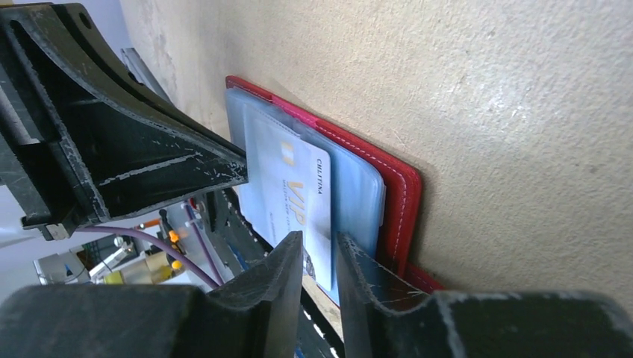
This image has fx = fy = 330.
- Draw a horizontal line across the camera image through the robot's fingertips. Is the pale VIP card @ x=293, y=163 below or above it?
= Above.
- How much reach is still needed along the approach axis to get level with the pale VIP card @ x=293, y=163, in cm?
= 2.6
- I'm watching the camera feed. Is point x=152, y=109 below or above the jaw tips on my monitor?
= Above.
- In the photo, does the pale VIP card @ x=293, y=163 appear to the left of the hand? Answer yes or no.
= Yes.
